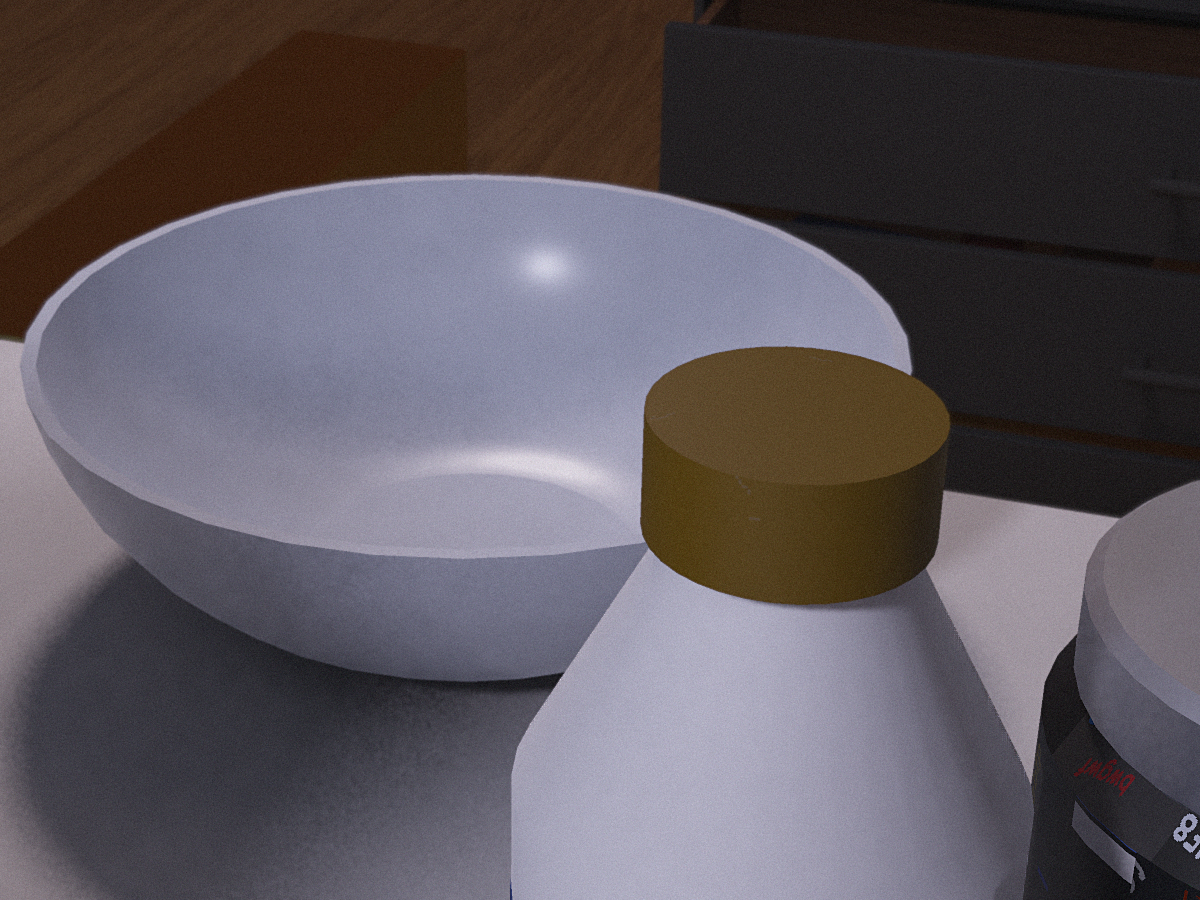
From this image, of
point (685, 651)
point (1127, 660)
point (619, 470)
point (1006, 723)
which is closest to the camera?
point (685, 651)

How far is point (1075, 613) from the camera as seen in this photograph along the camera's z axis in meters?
0.473

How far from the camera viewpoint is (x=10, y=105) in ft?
9.479

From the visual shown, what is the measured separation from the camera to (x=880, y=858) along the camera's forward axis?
0.745 ft

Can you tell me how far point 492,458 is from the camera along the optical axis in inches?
20.33

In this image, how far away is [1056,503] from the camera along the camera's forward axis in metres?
1.606

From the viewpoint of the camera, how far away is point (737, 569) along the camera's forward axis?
22.2 centimetres

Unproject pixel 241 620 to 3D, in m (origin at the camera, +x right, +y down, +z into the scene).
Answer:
(-0.063, 0.030, 0.414)

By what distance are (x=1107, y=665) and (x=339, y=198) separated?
0.292 m

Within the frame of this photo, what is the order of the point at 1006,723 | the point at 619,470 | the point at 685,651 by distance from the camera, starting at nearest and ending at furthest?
the point at 685,651, the point at 1006,723, the point at 619,470

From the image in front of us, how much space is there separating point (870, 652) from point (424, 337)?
314 mm

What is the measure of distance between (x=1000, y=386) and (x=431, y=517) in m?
1.139

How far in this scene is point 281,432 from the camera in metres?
0.509

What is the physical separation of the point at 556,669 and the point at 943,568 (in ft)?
0.344

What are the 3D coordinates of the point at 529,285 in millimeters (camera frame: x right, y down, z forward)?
(-16, -38, 534)

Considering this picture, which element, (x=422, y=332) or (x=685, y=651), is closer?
(x=685, y=651)

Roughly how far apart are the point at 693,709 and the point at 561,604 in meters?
0.166

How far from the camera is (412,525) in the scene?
19.34 inches

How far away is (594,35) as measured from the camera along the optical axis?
318.4 cm

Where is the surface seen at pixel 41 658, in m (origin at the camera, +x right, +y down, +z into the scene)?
(-0.108, 0.040, 0.451)

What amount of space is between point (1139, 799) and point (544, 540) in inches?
9.10

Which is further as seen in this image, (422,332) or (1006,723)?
(422,332)

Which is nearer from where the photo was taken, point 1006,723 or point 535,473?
point 1006,723
